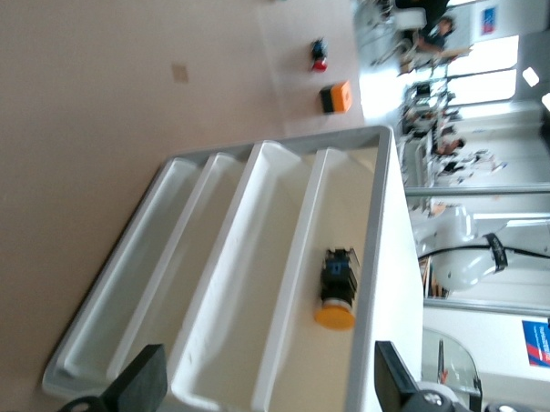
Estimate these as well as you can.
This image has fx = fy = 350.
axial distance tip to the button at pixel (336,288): 15.4 cm
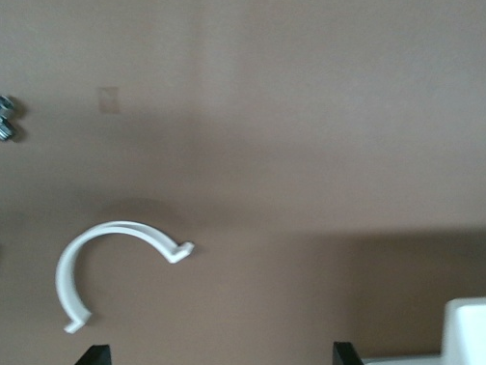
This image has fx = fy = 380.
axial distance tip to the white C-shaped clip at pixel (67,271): 29.9 cm
